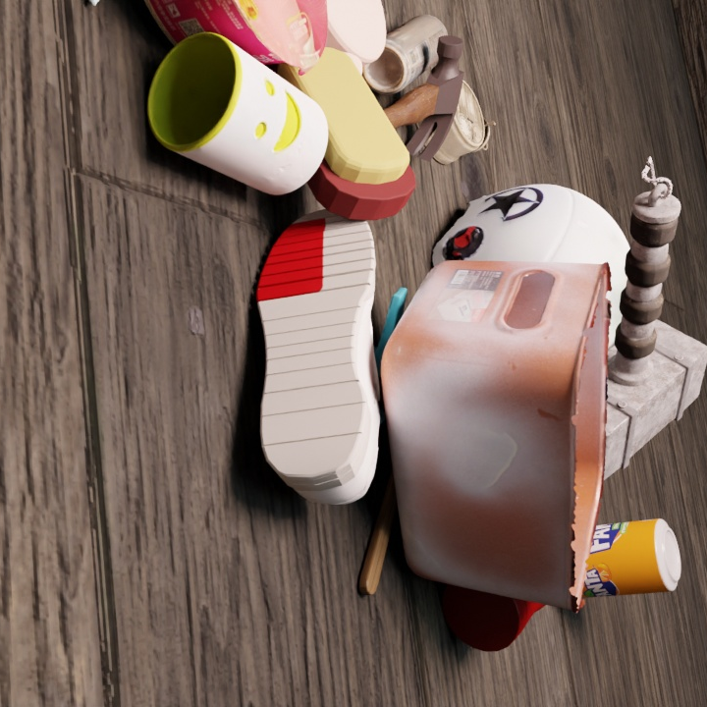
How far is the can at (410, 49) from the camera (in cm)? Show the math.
Edge pixels: (368, 85), (443, 23)
Real size parallel to the image plane ≈ 10.1 cm
Size in the image = √((443 − 368)² + (85 − 23)²) = 97 px
Focal length ≈ 900 px
Depth = focal length × real size ÷ size in the image = 900 × 10.1 ÷ 97 = 93.7 cm
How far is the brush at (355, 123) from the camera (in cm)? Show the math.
Edge pixels: (327, 48), (374, 220)
Real size parallel to the image plane ≈ 14.2 cm
Size in the image = √((374 − 327)² + (220 − 48)²) = 178 px
Depth = focal length × real size ÷ size in the image = 900 × 14.2 ÷ 178 = 71.8 cm
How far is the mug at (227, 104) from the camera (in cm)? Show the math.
Edge pixels: (157, 67), (315, 174)
Real size parallel to the image plane ≈ 13.6 cm
Size in the image = √((315 − 157)² + (174 − 67)²) = 191 px
Depth = focal length × real size ÷ size in the image = 900 × 13.6 ÷ 191 = 64.1 cm
